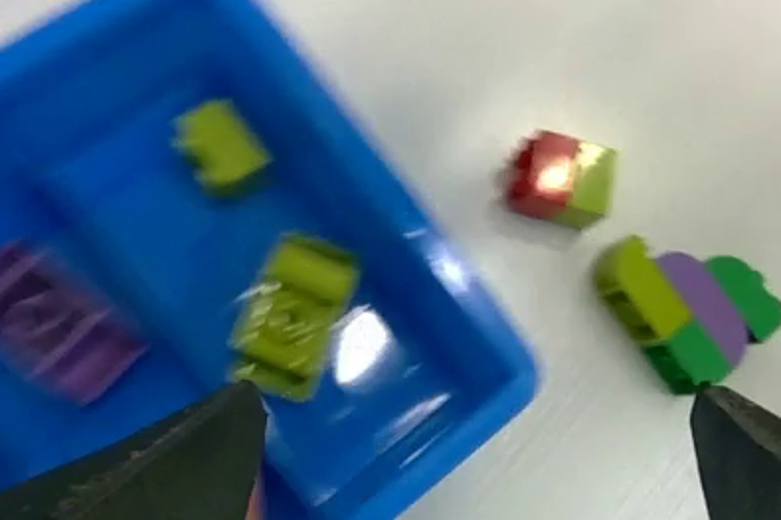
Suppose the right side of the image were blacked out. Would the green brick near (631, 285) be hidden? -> yes
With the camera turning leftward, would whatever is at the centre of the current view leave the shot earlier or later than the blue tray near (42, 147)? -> earlier
